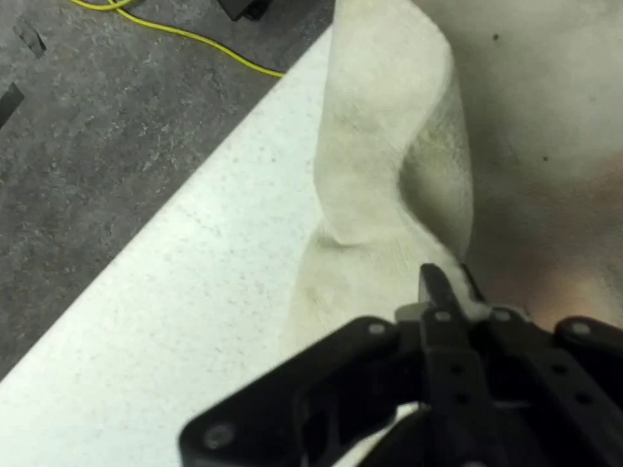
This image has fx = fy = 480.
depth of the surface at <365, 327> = 119mm
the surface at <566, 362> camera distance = 96mm
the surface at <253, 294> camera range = 260mm
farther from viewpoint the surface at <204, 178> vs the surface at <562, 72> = The surface at <204, 178>
